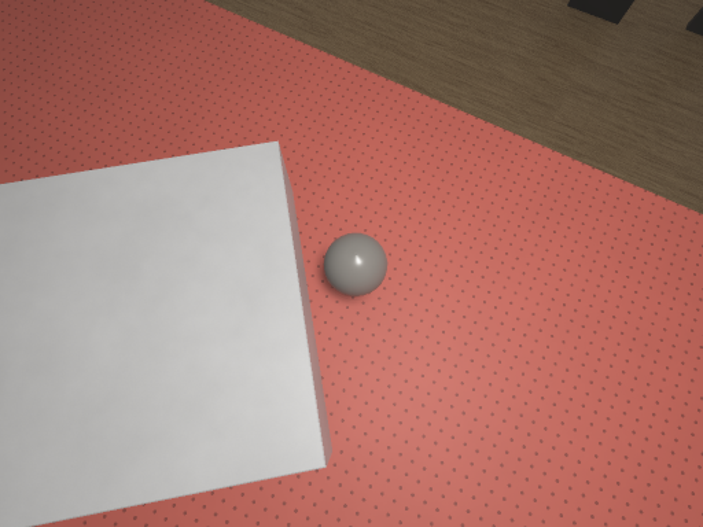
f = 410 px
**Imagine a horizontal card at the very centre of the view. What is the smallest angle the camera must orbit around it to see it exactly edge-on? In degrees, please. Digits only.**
71

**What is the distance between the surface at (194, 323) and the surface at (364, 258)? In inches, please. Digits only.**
5

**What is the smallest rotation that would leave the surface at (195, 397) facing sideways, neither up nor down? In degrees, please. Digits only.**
90

